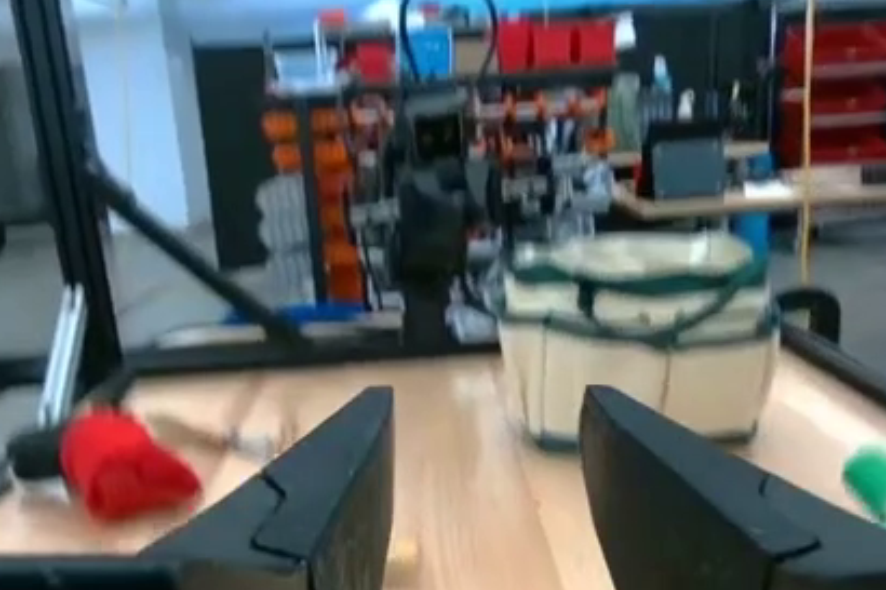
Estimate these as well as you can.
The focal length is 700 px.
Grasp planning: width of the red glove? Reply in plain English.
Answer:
Side to side, the width of the red glove is about 6.1 centimetres.
